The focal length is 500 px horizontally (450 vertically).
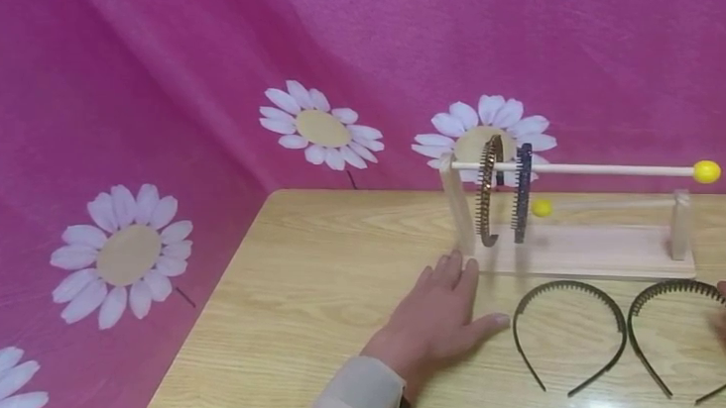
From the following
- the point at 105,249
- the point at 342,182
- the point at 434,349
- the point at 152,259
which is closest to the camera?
the point at 434,349

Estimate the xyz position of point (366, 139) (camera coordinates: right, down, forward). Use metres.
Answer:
(0.006, -0.099, 0.679)

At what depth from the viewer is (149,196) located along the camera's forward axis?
0.62 metres

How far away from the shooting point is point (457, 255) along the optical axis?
642mm

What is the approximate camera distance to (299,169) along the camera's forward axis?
0.80 m

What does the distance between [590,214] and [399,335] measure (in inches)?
12.14

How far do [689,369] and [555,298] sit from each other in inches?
6.02

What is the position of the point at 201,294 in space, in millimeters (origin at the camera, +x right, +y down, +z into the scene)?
(-223, 139, 739)

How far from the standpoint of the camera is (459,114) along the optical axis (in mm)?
591

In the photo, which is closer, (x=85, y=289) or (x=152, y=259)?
(x=85, y=289)

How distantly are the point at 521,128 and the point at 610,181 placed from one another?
6.00 inches

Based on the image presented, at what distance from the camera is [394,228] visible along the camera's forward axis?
0.73 m

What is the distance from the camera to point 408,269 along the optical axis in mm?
680

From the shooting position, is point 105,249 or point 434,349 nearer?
point 434,349

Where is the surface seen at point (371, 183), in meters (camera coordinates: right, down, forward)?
(0.015, -0.035, 0.784)

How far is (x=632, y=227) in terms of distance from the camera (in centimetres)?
59.2

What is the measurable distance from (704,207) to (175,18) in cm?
67.9

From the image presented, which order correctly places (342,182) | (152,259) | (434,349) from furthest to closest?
(342,182) → (152,259) → (434,349)

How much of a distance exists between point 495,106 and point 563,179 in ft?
0.53

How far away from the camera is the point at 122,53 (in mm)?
600

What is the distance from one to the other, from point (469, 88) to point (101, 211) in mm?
425

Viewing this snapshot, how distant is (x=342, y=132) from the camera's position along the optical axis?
2.268 feet
